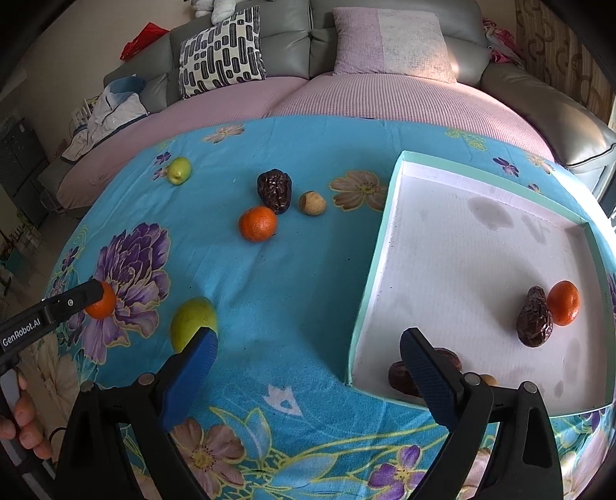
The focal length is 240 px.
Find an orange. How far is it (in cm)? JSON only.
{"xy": [257, 224], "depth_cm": 20.0}
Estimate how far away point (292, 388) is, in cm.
14.2
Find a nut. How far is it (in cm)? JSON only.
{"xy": [313, 204], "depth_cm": 21.6}
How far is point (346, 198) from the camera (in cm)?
23.7
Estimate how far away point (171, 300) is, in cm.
19.3
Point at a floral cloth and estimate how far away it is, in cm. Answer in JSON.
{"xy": [274, 426], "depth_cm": 12.8}
